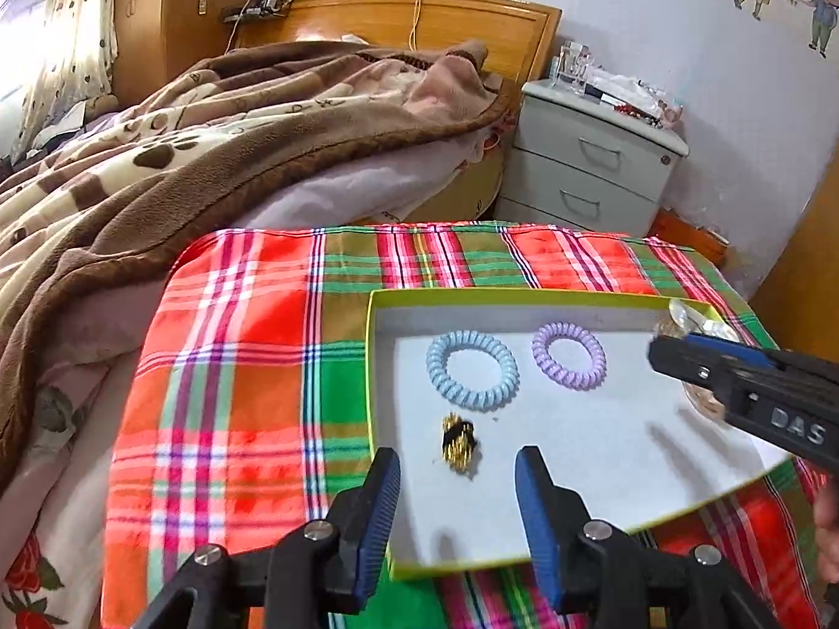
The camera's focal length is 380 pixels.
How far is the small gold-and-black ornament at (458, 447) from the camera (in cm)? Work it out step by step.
Actual size ≈ 2.7 cm
Edges: (458, 471), (460, 416)
Size in the image = sqrt((460 - 458)^2 + (471 - 416)^2) = 55 px
Depth = focal length * actual size / size in the image = 380 * 2.7 / 55 = 18.7 cm
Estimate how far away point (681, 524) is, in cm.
17.5
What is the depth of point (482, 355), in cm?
22.9
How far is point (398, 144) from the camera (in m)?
0.48
